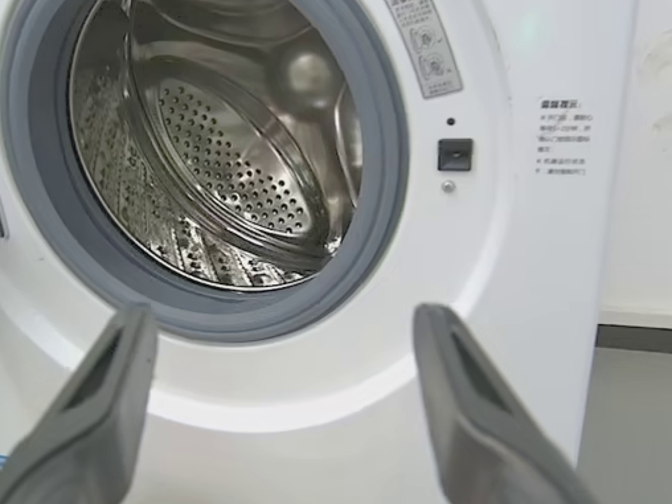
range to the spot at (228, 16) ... 0.828m
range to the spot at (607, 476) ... 0.834m
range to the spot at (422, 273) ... 0.492m
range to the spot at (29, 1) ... 0.485m
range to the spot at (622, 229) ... 1.025m
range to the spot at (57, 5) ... 0.482m
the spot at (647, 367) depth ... 1.051m
